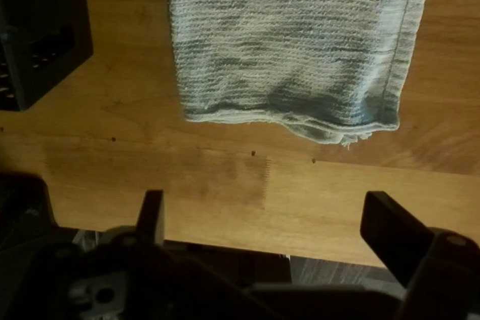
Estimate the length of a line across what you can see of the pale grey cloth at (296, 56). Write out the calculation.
Actual size ≈ 20.6 cm
Edges: (174, 56), (410, 56)
Apparent size = 410 - 174 = 236 px
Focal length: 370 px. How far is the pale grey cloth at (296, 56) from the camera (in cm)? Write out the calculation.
Distance = focal length · actual size / apparent size = 370 · 20.6 / 236 = 32.3 cm
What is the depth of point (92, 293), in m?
0.110
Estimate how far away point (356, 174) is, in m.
0.405
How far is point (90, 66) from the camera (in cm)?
38.4
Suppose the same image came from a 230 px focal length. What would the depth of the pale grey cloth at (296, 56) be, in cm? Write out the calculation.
Distance = focal length · actual size / apparent size = 230 · 20.6 / 236 = 20.1 cm
